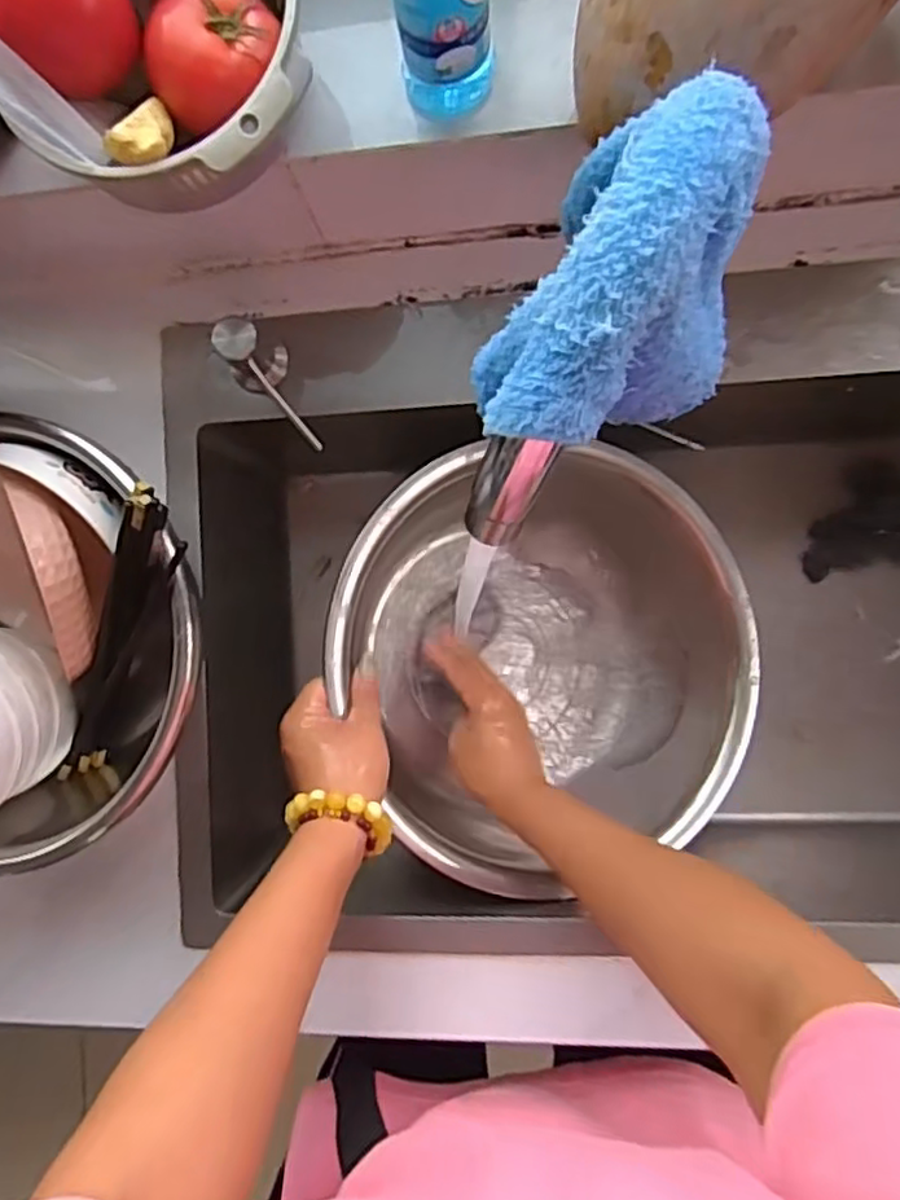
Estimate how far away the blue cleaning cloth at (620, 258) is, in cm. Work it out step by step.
Edges: (741, 76), (541, 441)
Physical size ≈ 14.9 cm
Apparent size = sqrt((741 - 541)^2 + (441 - 76)^2) = 416 px
Focal length ≈ 800 px
Distance from the camera = focal length * physical size / apparent size = 800 * 14.9 / 416 = 28.7 cm
